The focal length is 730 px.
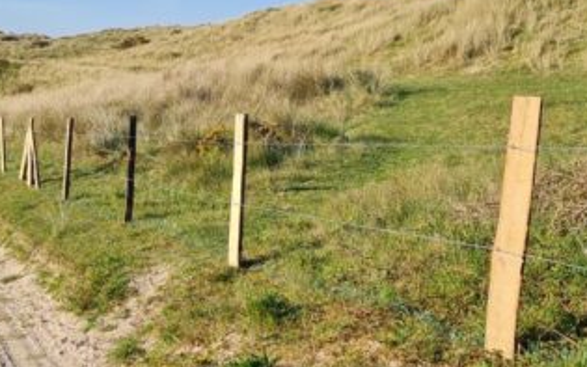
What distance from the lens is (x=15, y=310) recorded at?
865cm

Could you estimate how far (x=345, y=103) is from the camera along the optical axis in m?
19.4

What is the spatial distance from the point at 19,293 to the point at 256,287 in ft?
12.2

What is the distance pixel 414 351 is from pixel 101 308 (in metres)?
4.13

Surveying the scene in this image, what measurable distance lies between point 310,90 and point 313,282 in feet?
49.1

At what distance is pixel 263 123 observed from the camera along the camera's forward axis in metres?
16.5

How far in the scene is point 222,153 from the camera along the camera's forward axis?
1430cm

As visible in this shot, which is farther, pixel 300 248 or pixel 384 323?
pixel 300 248

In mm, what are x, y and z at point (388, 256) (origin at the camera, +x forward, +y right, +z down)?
(7145, 930, 712)

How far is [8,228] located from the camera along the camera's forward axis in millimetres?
12424

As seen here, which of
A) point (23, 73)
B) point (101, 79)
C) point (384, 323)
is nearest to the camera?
point (384, 323)

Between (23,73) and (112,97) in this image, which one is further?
(23,73)

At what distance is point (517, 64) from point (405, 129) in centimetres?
714

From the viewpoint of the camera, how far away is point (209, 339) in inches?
262

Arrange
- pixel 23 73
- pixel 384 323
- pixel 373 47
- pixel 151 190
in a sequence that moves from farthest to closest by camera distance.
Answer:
pixel 23 73
pixel 373 47
pixel 151 190
pixel 384 323

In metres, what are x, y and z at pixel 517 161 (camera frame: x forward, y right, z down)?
(4.98, 1.52, -0.15)

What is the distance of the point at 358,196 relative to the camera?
9.64 meters

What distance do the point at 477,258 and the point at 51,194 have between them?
1026 cm

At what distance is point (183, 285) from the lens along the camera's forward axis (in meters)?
7.94

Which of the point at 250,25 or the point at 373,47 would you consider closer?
the point at 373,47

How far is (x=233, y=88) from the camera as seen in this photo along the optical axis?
21864 millimetres

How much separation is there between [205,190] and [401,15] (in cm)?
2242

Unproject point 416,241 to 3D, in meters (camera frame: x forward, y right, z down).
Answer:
(7.31, 1.23, 0.58)
